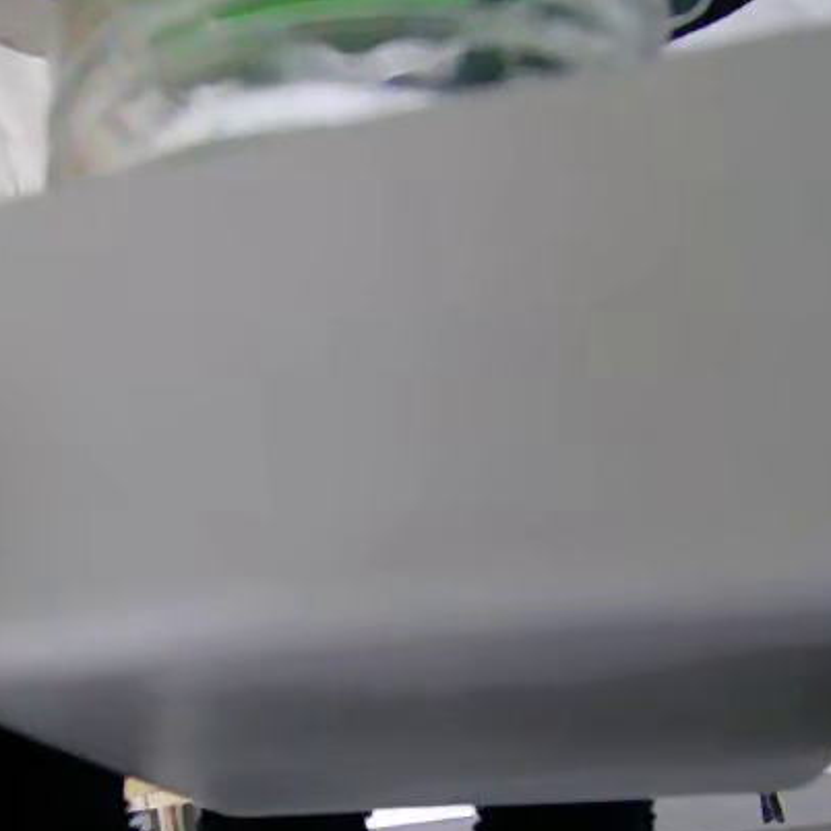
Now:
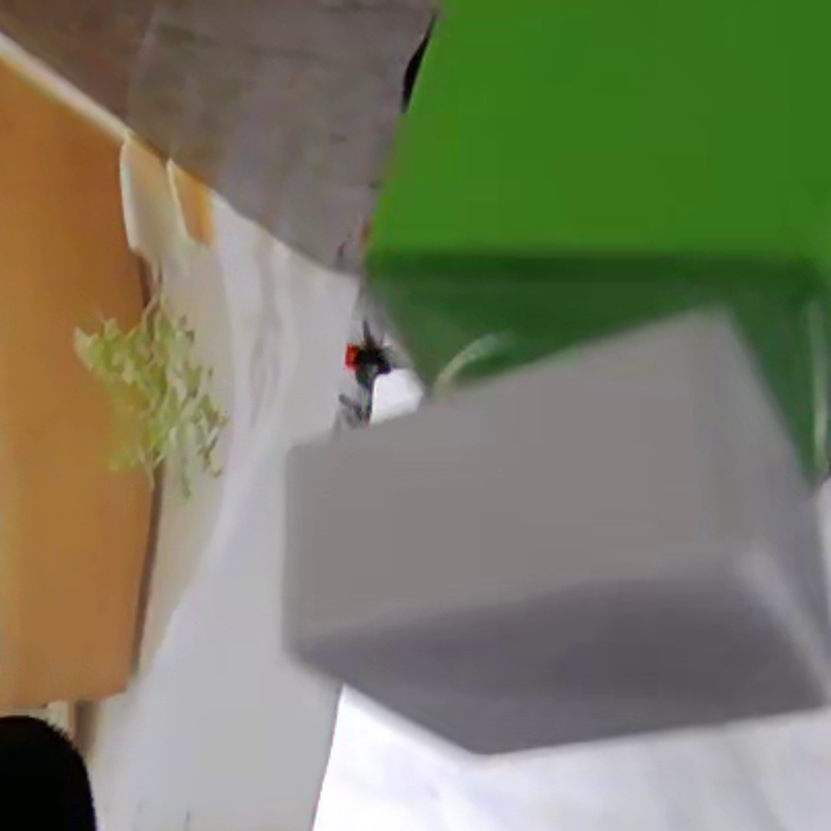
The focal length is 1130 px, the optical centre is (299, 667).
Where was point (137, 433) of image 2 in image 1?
out of view
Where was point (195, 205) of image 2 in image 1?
out of view
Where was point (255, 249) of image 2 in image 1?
out of view
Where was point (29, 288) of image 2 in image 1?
out of view
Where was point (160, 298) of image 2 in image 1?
out of view
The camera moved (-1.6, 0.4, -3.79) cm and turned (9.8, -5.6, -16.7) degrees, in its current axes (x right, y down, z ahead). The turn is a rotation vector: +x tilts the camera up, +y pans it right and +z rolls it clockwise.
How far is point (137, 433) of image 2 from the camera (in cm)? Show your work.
Match in image 1: out of view, so can't triangulate
Estimated depth ≈ 68.6 cm
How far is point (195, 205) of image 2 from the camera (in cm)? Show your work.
Match in image 1: out of view, so can't triangulate
Estimated depth ≈ 79.3 cm
